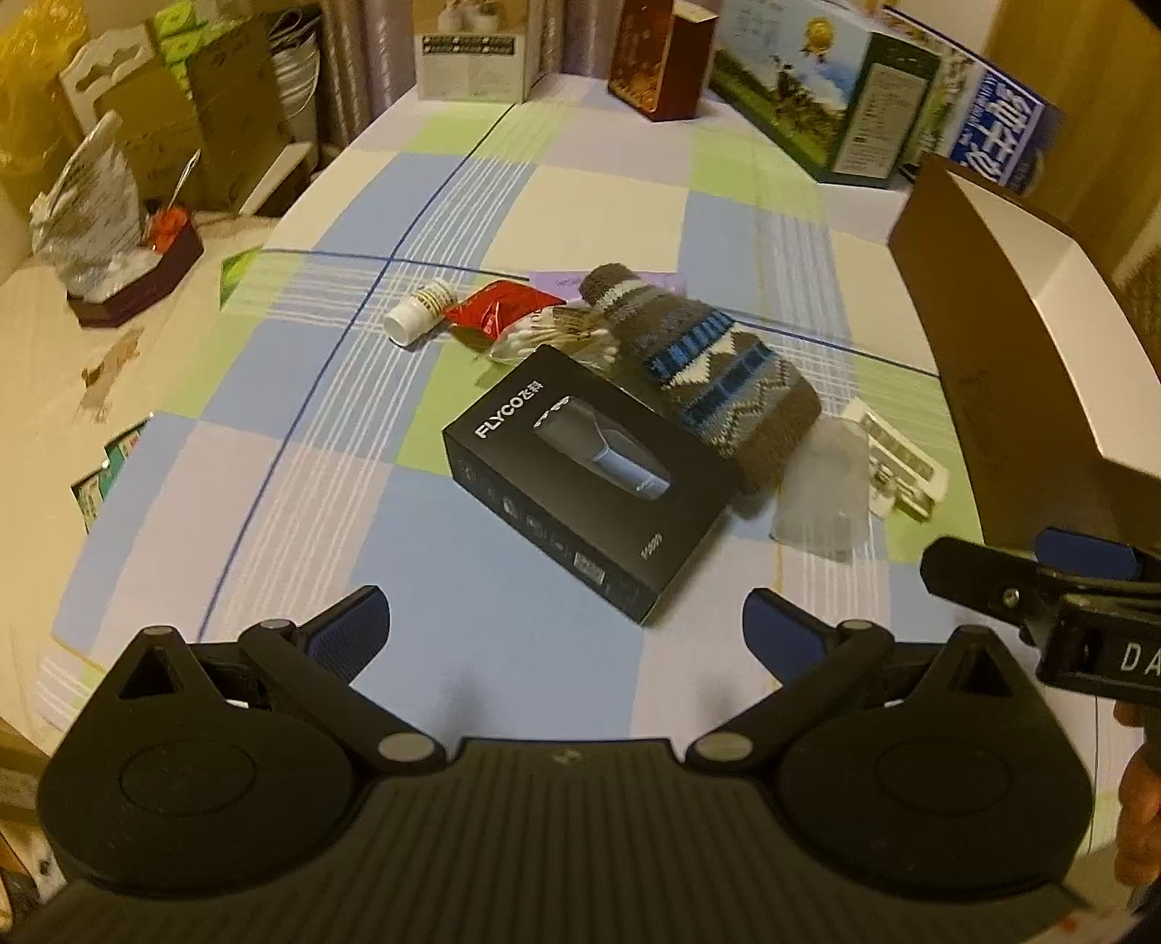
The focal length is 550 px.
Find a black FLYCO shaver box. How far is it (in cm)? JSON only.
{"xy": [594, 476], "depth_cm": 24.4}
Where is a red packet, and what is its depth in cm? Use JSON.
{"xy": [501, 303], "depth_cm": 32.2}
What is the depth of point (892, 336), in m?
0.386
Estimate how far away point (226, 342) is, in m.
0.330
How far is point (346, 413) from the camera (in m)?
0.306
